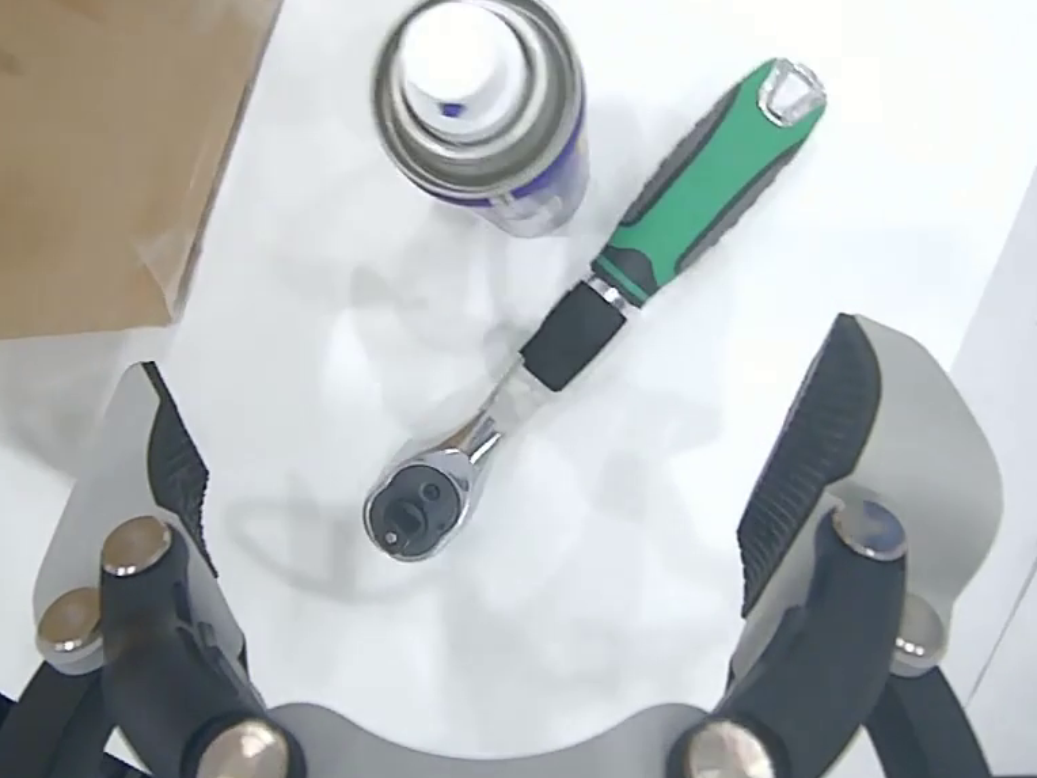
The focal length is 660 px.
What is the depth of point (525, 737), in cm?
23.5
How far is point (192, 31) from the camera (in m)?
0.20
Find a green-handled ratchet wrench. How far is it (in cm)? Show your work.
Pixel: (733, 154)
Edges: (379, 547), (808, 70)
Size in pixels = sqrt((808 - 379)**2 + (547 - 70)**2) = 642 px
Real size ~ 19.4 cm
Depth = focal length * real size / size in pixels = 660 * 19.4 / 642 = 19.9 cm
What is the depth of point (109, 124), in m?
0.18
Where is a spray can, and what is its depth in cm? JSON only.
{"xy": [479, 84], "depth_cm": 11.0}
